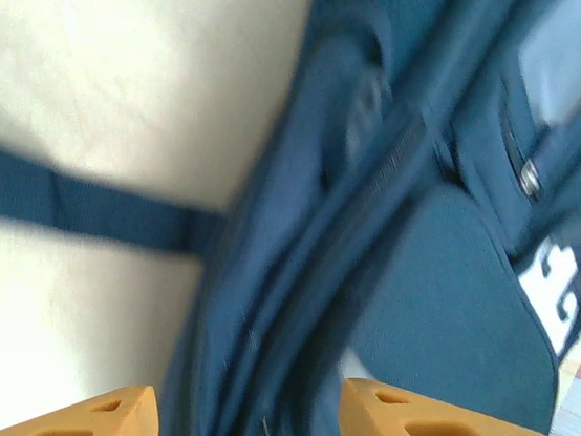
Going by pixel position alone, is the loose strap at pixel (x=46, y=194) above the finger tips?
yes
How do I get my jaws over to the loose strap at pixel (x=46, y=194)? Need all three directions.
left 2.8 inches; up 1.0 inches; forward 2.7 inches
